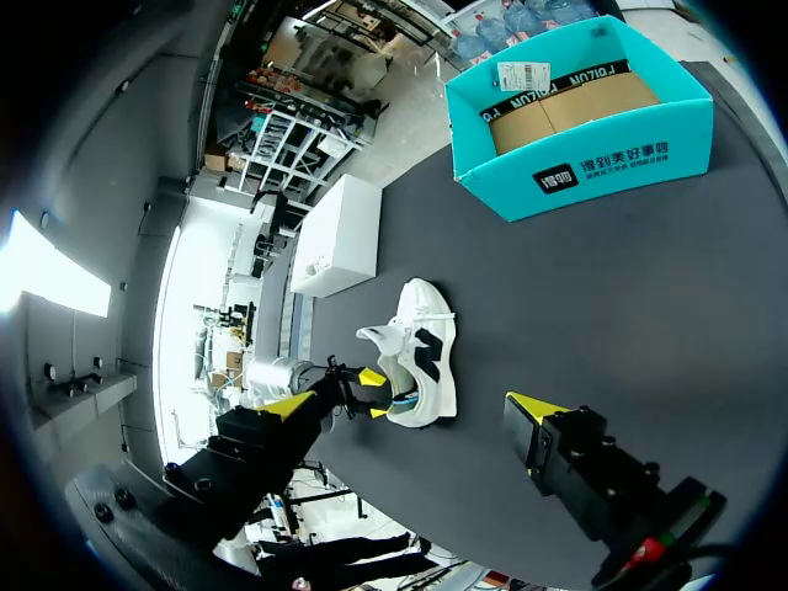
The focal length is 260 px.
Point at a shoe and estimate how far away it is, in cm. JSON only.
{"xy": [416, 339], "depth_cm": 45.0}
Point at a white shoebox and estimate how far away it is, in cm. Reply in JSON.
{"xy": [337, 240], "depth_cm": 64.3}
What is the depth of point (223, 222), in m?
3.75
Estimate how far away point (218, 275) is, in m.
3.61
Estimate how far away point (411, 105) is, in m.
2.37
